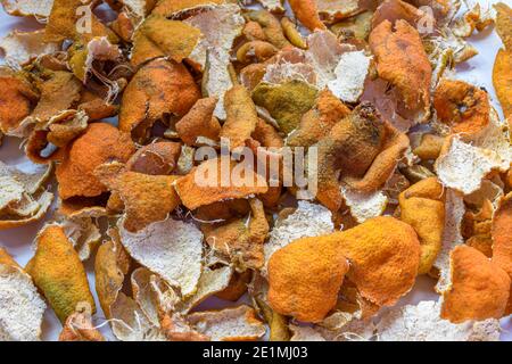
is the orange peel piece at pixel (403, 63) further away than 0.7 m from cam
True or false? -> false
